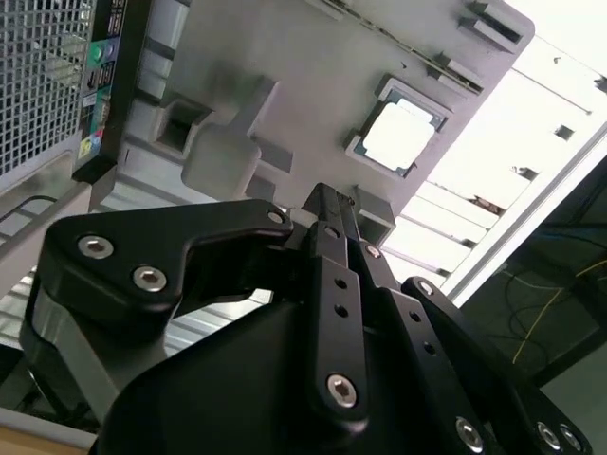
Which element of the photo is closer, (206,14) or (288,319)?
(288,319)

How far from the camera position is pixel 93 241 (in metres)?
0.07

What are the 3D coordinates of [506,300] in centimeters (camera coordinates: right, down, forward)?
(77.5, 28.5, 141.0)

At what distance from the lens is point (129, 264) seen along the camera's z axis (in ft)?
0.24

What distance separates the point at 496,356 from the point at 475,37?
23.5cm

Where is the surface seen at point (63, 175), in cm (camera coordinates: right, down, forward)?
(-16.5, -3.4, 25.7)

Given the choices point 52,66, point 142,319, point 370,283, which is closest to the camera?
point 142,319

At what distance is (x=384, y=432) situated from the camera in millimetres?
68

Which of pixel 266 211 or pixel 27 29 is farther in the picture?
pixel 27 29

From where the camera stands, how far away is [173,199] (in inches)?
13.42

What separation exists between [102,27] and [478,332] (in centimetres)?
26.0

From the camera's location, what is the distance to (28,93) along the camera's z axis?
0.19 m

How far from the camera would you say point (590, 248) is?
1.25 meters

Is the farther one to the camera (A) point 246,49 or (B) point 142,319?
(A) point 246,49

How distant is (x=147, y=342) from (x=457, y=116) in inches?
10.92

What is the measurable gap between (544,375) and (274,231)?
1.99m

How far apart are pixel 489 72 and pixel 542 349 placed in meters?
1.68

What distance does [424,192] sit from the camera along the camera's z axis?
0.33m

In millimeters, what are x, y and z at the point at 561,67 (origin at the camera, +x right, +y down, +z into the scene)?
(189, -114, 270)

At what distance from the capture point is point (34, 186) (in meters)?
0.23

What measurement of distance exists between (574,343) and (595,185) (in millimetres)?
774

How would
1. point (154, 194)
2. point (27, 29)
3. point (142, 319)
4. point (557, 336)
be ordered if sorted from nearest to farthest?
point (142, 319) → point (27, 29) → point (154, 194) → point (557, 336)

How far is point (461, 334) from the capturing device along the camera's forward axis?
10.4 cm
